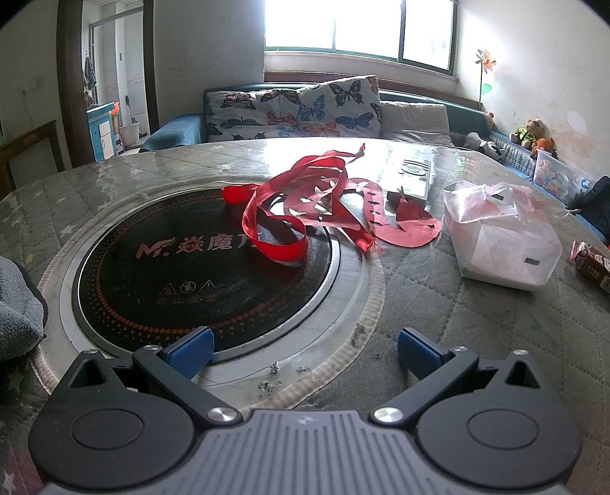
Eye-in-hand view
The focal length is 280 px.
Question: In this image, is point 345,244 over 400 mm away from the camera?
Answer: No.

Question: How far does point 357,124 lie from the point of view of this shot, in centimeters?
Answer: Around 159.8 cm.

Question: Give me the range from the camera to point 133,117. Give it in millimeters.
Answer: Looks like 3081 mm.

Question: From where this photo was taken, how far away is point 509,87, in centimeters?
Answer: Around 153.2 cm.

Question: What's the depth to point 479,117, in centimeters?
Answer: Roughly 181.1 cm from the viewpoint.

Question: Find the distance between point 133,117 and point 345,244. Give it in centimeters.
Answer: Looks like 433.9 cm.

